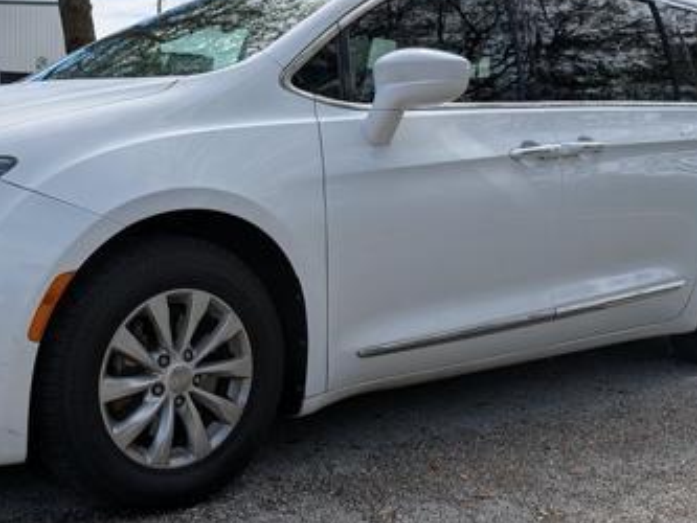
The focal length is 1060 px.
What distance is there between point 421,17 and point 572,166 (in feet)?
2.82

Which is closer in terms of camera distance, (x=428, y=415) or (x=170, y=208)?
(x=170, y=208)

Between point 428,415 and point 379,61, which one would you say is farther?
point 428,415

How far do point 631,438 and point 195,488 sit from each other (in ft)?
6.18

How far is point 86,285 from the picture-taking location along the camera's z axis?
9.60 feet

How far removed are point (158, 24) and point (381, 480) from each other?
207 centimetres

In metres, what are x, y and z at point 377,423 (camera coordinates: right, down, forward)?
(0.11, 0.65, 4.25)

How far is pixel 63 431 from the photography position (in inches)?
114

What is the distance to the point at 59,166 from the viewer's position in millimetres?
2881

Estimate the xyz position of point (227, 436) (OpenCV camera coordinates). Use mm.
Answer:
(-376, 540, 3237)

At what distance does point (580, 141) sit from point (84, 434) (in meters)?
2.38

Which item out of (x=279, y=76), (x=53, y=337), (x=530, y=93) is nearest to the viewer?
(x=53, y=337)

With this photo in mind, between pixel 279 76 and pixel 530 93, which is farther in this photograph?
pixel 530 93

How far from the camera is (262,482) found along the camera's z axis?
140 inches

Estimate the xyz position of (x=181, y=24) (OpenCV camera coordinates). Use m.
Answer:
(-0.67, -0.94, 4.16)

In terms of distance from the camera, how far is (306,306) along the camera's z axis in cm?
338

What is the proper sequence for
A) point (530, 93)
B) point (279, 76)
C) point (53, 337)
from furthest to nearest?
point (530, 93) > point (279, 76) > point (53, 337)

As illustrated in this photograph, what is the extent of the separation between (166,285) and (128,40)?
63.0 inches

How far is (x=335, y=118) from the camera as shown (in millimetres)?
3515

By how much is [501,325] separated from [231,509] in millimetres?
1285

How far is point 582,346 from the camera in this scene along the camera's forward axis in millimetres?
4473

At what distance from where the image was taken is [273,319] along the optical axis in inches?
130

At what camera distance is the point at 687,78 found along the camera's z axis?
16.7 ft
